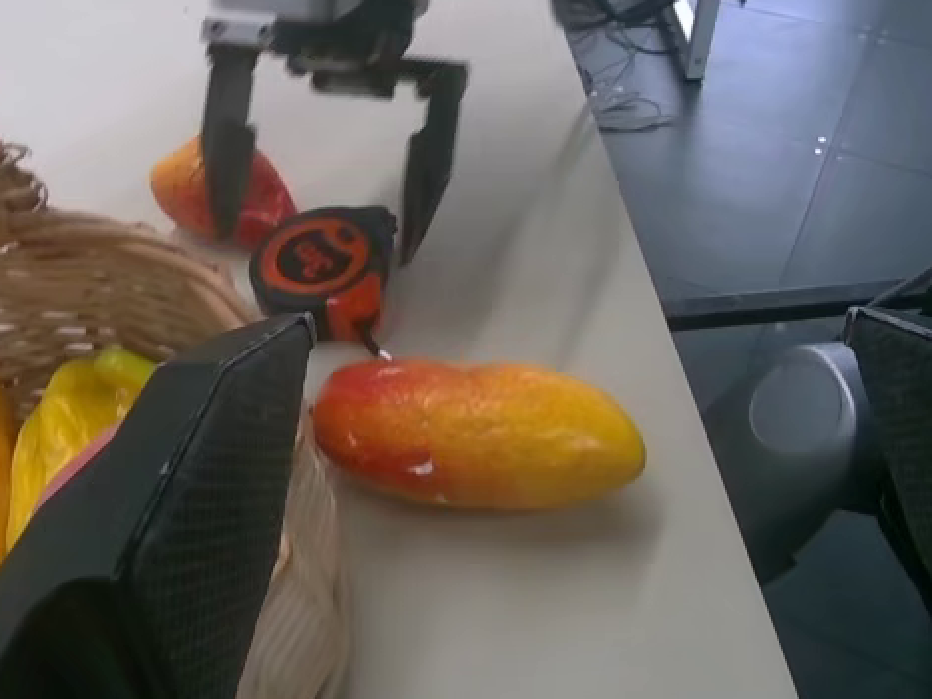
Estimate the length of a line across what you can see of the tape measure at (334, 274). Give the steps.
Actual size ≈ 5.8 cm
Edges: (252, 263), (386, 281)
Size in the image = √((386 − 252)² + (281 − 263)²) = 135 px
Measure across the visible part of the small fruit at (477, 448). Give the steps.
Actual size ≈ 4.7 cm
Edges: (475, 507), (482, 368)
Size in the image = √((482 − 475)² + (507 − 368)²) = 139 px
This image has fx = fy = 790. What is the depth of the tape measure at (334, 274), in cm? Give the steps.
Distance from the camera = focal length × actual size ÷ size in the image = 790 × 5.8 ÷ 135 = 33.9 cm
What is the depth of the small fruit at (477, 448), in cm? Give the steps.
Distance from the camera = focal length × actual size ÷ size in the image = 790 × 4.7 ÷ 139 = 26.7 cm
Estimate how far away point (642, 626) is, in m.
0.265
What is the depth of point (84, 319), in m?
0.289
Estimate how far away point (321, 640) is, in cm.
21.4
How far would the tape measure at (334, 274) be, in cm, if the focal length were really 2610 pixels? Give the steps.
Distance from the camera = focal length × actual size ÷ size in the image = 2610 × 5.8 ÷ 135 = 112.1 cm
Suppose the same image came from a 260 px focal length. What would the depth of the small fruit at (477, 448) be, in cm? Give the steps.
Distance from the camera = focal length × actual size ÷ size in the image = 260 × 4.7 ÷ 139 = 8.8 cm
